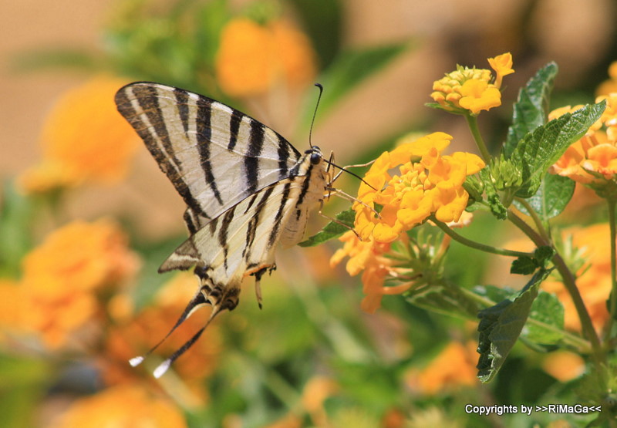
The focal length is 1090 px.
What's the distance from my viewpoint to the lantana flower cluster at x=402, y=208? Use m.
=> Approximately 0.147 m
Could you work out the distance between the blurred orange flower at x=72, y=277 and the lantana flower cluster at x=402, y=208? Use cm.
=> Approximately 10.4 cm
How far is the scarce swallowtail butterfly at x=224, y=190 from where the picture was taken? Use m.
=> Approximately 0.193 m
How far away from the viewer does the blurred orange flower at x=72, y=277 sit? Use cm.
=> Approximately 23.0 cm
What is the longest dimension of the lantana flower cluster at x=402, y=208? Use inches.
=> Approximately 1.0 in
